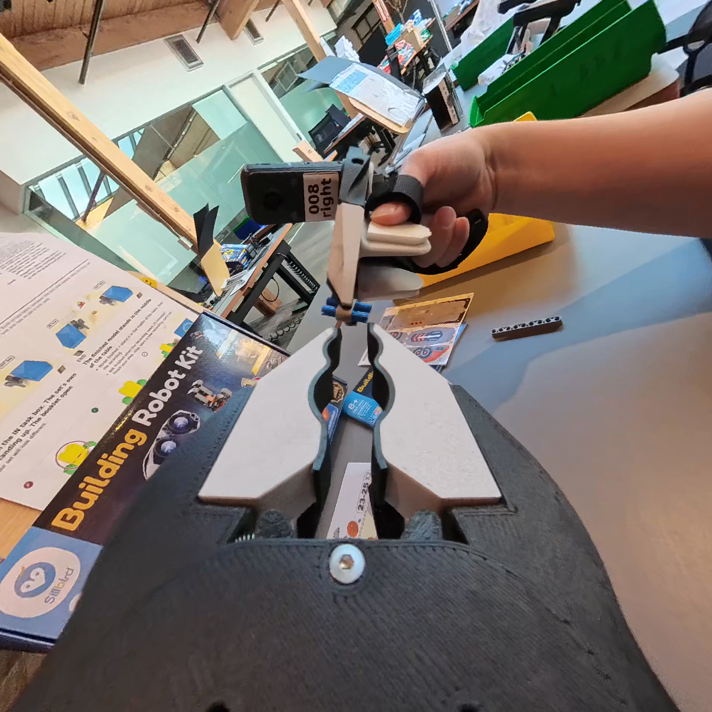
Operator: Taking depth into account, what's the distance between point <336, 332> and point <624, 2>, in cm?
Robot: 95.3 cm
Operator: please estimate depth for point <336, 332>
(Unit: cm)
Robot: 12.7 cm
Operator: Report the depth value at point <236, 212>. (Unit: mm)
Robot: 4860 mm
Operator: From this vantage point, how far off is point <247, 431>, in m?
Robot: 0.080 m
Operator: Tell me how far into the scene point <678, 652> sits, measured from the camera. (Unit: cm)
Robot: 15.8 cm
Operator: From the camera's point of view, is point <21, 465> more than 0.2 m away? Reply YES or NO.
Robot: YES
